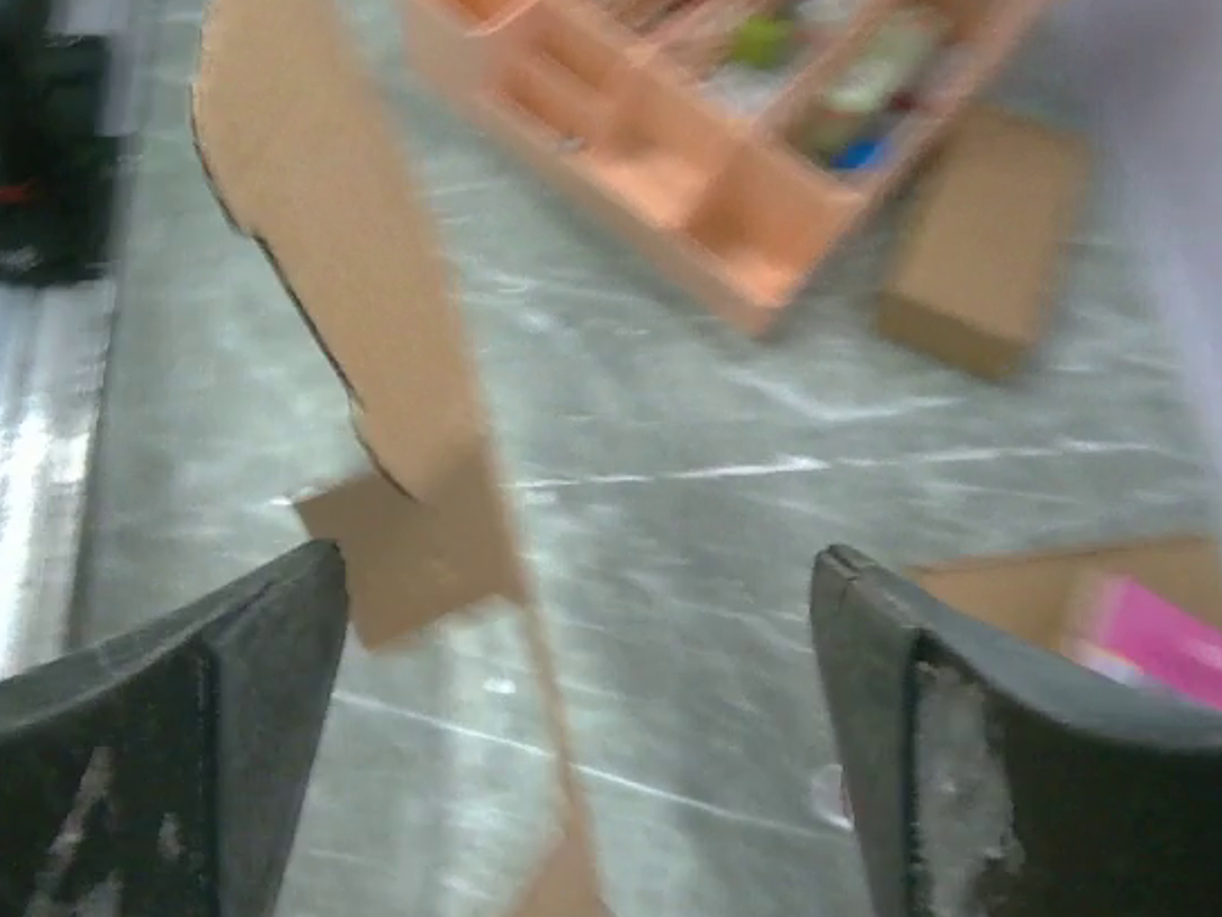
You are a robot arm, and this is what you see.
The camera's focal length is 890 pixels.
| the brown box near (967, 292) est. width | 98 mm. |
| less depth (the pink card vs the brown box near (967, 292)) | The pink card. |
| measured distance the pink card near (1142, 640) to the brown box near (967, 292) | 236 mm. |
